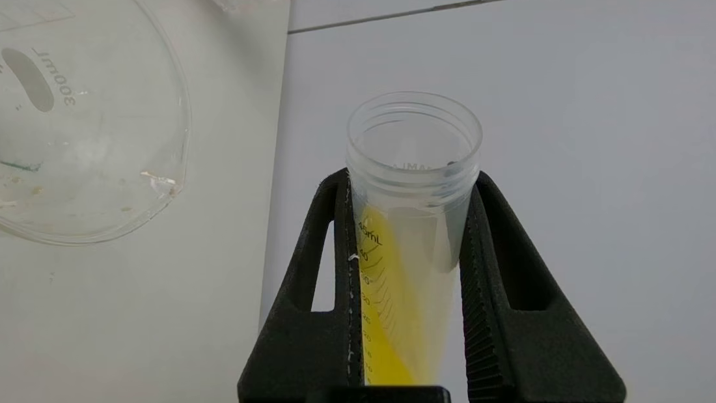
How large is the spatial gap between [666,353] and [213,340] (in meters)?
0.32

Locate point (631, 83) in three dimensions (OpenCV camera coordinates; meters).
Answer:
(0.214, -0.093, 0.324)

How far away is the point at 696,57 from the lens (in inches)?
12.29

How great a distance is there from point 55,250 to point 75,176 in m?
0.04

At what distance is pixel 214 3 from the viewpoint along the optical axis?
330 millimetres

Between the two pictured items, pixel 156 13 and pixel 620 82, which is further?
pixel 620 82

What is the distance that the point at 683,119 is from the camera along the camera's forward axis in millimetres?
307

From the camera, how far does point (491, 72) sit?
364 millimetres

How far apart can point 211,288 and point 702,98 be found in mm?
393

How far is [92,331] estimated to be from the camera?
0.23 meters

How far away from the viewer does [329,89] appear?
1.363ft

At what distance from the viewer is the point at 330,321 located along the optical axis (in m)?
0.08

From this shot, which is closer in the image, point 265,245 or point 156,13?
point 156,13

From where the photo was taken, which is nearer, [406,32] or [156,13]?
[156,13]

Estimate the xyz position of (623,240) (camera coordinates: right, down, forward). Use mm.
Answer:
(196, 29, 305)

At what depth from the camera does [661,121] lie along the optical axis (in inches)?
12.28

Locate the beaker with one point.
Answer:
(68, 122)

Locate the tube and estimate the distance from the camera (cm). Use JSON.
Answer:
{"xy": [407, 234], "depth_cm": 11.1}

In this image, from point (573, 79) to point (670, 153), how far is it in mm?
91
